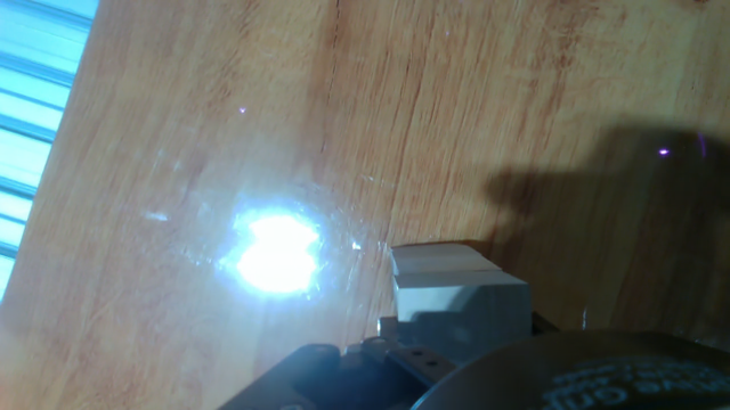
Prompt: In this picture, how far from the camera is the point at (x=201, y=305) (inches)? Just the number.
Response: 15.2

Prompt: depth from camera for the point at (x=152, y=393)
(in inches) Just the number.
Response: 15.1

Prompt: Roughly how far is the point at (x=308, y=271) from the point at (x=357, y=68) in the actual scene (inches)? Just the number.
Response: 6.2

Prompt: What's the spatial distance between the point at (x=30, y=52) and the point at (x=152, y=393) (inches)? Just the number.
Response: 10.8

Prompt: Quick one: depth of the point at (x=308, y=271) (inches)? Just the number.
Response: 15.3

